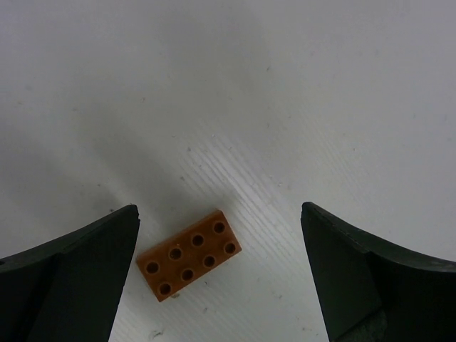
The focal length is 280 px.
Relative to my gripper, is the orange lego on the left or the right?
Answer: Left, that's it.
